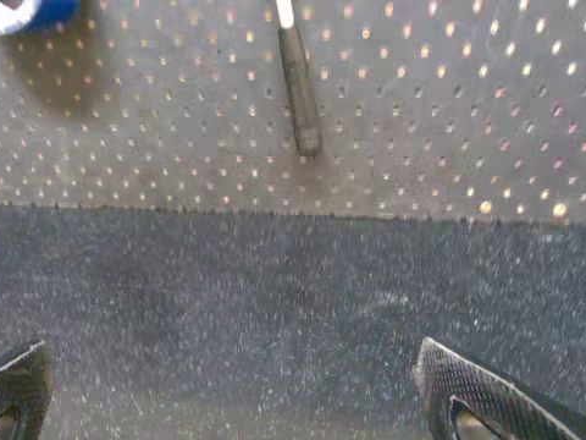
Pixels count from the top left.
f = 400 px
Counting only the direction the gripper points, the pegboard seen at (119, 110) is ahead of the jaw tips by 250 mm.
In the eye-in-hand camera, the up/down gap between the gripper's aim and the pegboard is 2 mm up.
The lateral correction needed for the pegboard is to the left.
